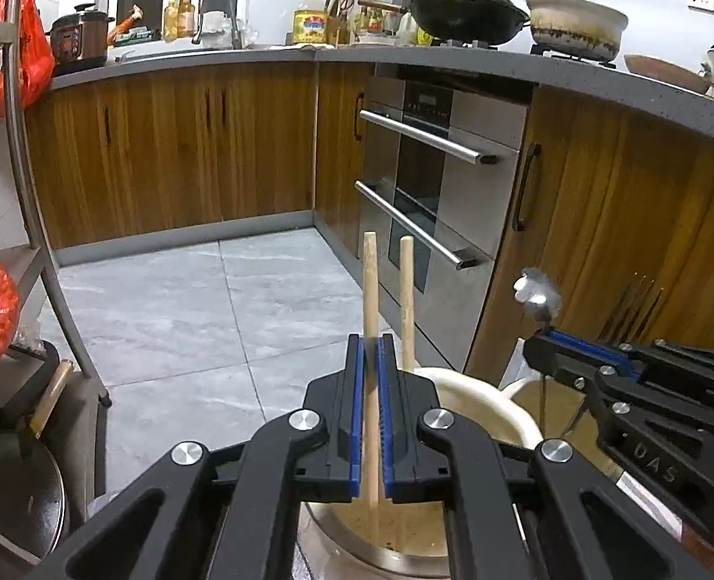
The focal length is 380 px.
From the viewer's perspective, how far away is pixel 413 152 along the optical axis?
842 mm

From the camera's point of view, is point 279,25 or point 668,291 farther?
point 279,25

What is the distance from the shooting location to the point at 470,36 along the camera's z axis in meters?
0.85

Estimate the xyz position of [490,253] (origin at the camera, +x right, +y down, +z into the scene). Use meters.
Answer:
(0.250, -0.066, 0.671)

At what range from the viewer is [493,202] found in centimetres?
63.3

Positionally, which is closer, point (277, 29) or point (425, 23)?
point (425, 23)

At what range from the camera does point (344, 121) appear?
3.814 feet

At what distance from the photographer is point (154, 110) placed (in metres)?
1.12

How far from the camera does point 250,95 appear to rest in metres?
1.25

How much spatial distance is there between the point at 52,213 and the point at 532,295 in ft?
5.46

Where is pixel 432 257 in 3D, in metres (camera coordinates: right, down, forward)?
(0.176, -0.075, 0.858)

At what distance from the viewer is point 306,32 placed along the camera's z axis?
1416 millimetres

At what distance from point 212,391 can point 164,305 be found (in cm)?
44.4

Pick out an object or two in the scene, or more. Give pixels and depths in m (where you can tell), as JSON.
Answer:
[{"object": "tall cream jar", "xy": [484, 397], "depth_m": 0.136}, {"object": "wooden chopstick", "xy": [369, 278]}, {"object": "oven", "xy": [431, 174], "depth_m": 0.792}, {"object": "metal shelf rack", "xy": [24, 162]}]

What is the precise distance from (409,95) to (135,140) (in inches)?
40.62

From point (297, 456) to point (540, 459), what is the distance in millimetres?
52

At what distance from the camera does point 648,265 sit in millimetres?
376

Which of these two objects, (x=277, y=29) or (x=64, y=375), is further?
(x=277, y=29)
